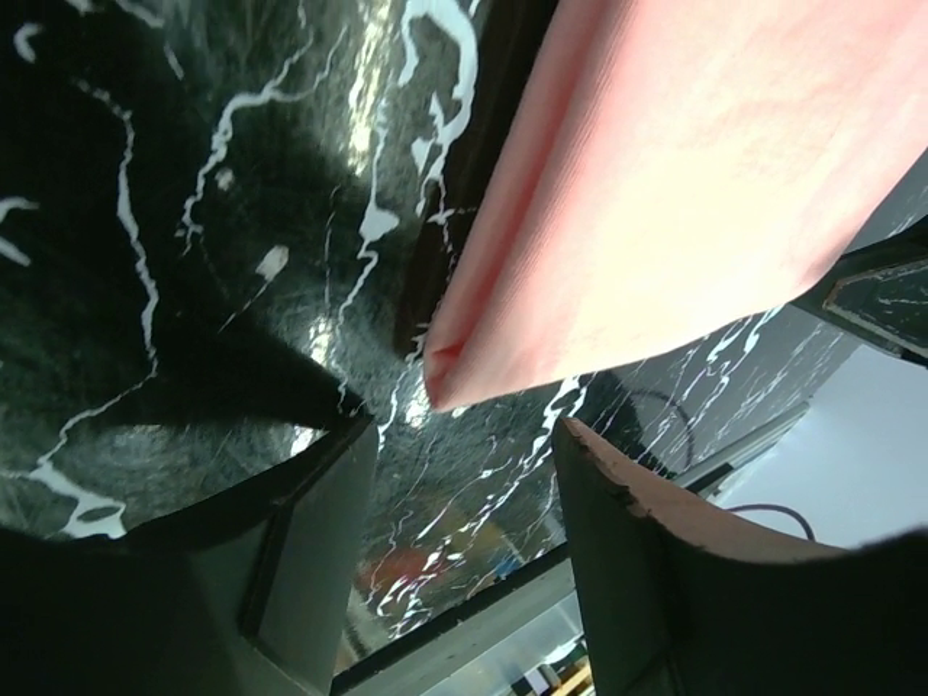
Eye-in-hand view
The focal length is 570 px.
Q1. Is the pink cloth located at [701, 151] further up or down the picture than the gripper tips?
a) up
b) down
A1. a

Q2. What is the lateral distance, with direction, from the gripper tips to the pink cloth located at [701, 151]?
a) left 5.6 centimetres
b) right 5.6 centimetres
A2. b

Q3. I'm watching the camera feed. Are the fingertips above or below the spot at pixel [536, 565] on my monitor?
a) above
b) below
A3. a

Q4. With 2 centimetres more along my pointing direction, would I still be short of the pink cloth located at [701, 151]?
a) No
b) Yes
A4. b

